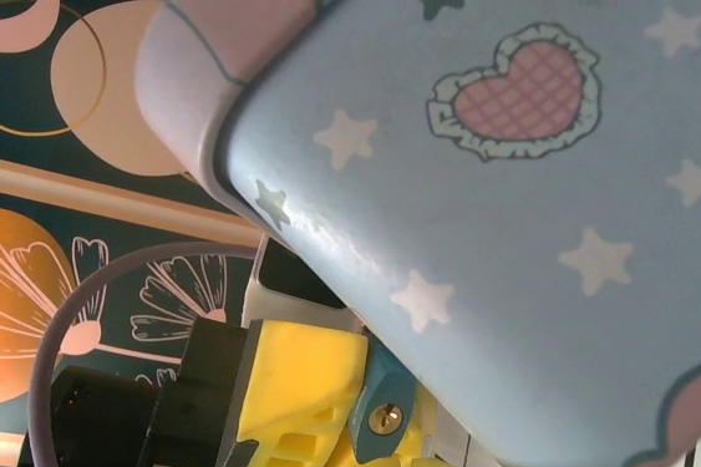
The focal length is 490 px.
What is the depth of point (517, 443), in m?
0.062
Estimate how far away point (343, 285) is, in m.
0.071
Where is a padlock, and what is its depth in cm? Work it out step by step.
Position in the image: (379, 395)
Opposite edges: (360, 396), (414, 407)
Size in the image = sqrt((414 - 360)^2 + (407 - 396)^2) = 55 px
Actual size ≈ 1.4 cm
Distance = focal length * actual size / size in the image = 490 * 1.4 / 55 = 12.5 cm
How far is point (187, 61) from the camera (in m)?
0.068
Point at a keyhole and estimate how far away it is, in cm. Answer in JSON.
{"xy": [389, 421], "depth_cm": 12.3}
